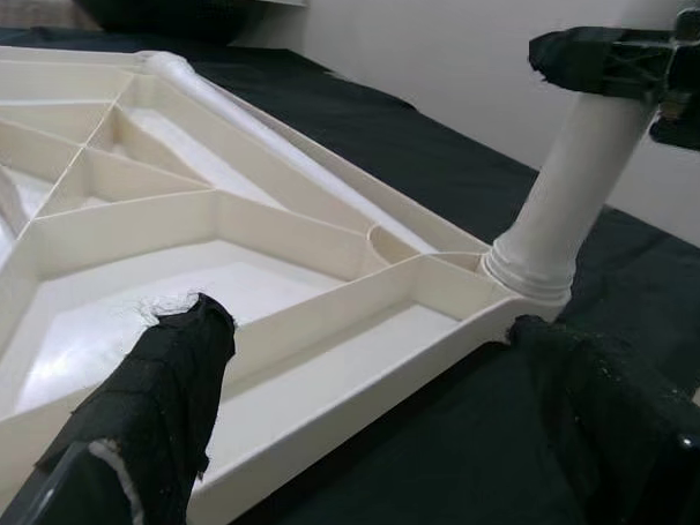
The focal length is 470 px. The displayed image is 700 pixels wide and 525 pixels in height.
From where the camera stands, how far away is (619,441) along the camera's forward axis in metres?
0.070

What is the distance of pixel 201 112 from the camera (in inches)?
17.01

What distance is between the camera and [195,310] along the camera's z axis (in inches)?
3.61

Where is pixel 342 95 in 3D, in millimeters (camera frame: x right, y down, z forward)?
(-14, -300, 842)

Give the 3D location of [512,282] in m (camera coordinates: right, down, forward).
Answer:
(0.096, 0.012, 0.279)

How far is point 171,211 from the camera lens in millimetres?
288

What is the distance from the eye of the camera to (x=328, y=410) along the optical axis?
18.1 cm

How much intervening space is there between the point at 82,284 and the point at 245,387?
0.113 metres

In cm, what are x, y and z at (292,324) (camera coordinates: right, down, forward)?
(-2.8, 3.0, 22.7)

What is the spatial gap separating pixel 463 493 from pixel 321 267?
157mm

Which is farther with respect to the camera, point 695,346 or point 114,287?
point 695,346

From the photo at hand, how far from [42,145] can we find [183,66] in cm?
23.2

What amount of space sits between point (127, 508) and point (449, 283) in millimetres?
242

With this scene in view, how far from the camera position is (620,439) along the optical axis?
7.0 cm

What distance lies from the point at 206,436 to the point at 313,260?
22.0 cm

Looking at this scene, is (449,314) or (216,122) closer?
(449,314)

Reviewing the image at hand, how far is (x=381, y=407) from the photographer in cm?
21.3

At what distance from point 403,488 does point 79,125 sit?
37.0 cm

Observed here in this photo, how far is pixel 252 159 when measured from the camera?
0.388 metres

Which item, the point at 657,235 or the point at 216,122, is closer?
the point at 216,122

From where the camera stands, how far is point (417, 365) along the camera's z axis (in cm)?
22.1

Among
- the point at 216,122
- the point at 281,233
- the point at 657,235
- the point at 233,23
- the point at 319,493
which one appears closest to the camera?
the point at 319,493

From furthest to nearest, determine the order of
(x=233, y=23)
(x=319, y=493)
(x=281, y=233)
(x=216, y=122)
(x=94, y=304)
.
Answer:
1. (x=233, y=23)
2. (x=216, y=122)
3. (x=281, y=233)
4. (x=94, y=304)
5. (x=319, y=493)
